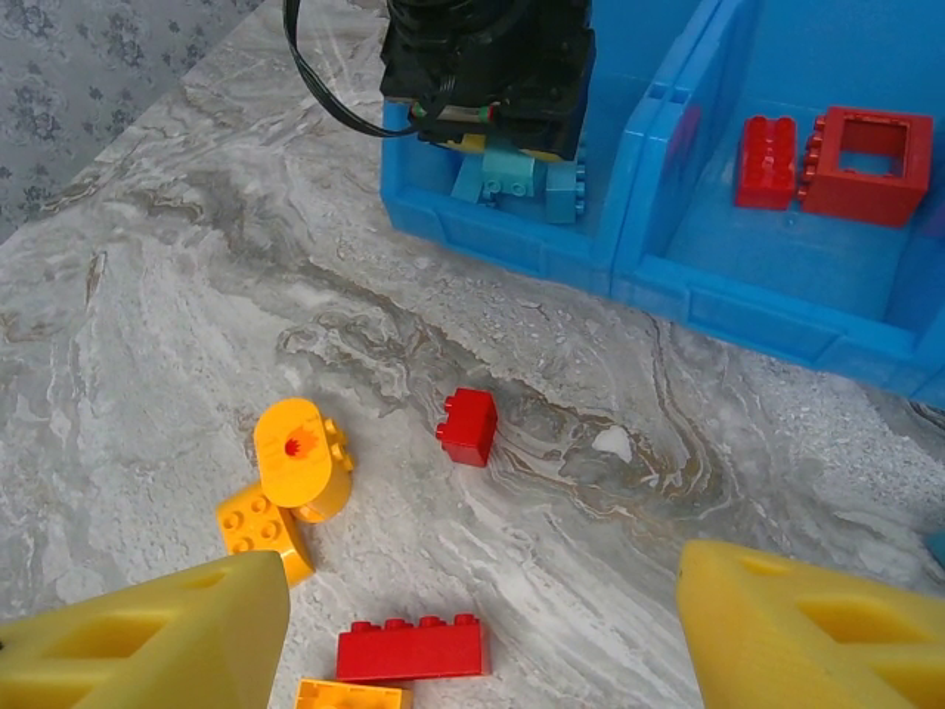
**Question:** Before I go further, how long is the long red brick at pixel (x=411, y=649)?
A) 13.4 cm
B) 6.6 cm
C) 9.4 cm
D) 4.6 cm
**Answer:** B)

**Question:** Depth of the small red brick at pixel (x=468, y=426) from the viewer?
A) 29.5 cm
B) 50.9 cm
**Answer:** A)

